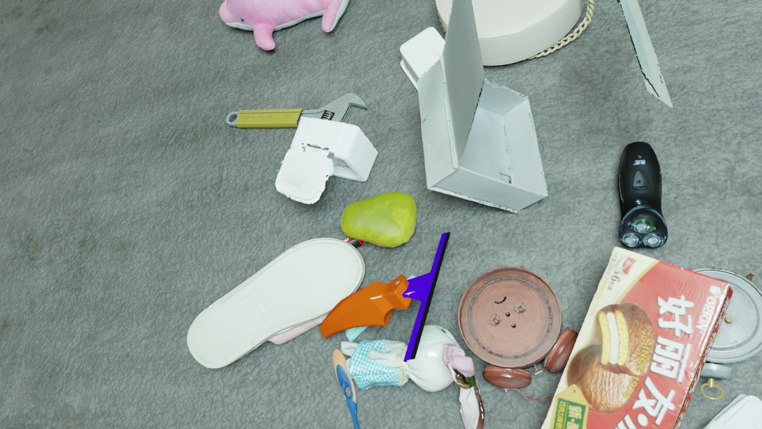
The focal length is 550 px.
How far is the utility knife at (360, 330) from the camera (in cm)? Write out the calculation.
Opposite edges: (346, 337), (415, 277)
Physical size parallel to the image plane ≈ 12.7 cm
Size in pixels = √((415 - 346)² + (337 - 277)²) = 91 px
Distance from the camera = focal length · physical size / size in pixels = 550 · 12.7 / 91 = 76.8 cm
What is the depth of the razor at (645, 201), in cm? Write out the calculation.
Opposite edges: (640, 141), (644, 247)
Physical size parallel to the image plane ≈ 13.0 cm
Size in pixels = √((644 - 640)² + (247 - 141)²) = 106 px
Distance from the camera = focal length · physical size / size in pixels = 550 · 13.0 / 106 = 67.5 cm
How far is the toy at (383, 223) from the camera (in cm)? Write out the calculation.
Opposite edges: (340, 220), (416, 220)
Physical size parallel to the image plane ≈ 10.8 cm
Size in pixels = 416 - 340 = 76 px
Distance from the camera = focal length · physical size / size in pixels = 550 · 10.8 / 76 = 78.2 cm
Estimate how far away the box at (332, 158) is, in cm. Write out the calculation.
Opposite edges: (343, 122), (310, 204)
Physical size parallel to the image plane ≈ 13.1 cm
Size in pixels = √((343 - 310)² + (204 - 122)²) = 88 px
Distance from the camera = focal length · physical size / size in pixels = 550 · 13.1 / 88 = 81.9 cm
